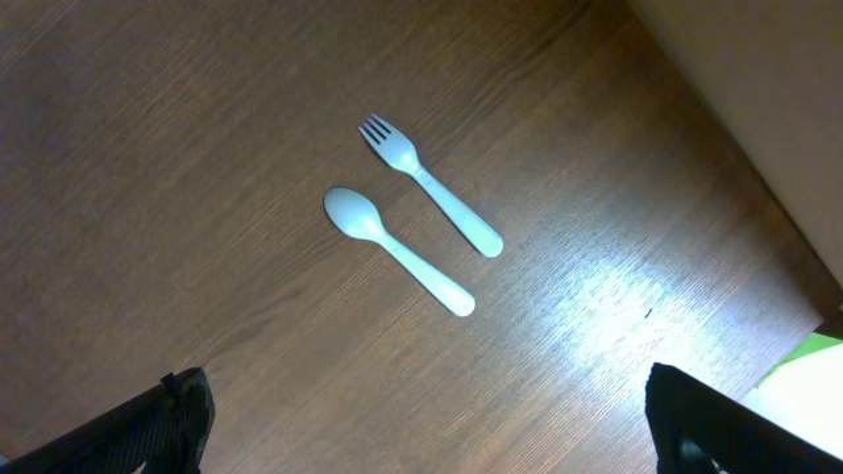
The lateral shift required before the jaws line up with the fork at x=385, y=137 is 1 inch to the left.
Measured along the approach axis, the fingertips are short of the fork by 11 inches.
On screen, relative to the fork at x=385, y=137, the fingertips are lower.
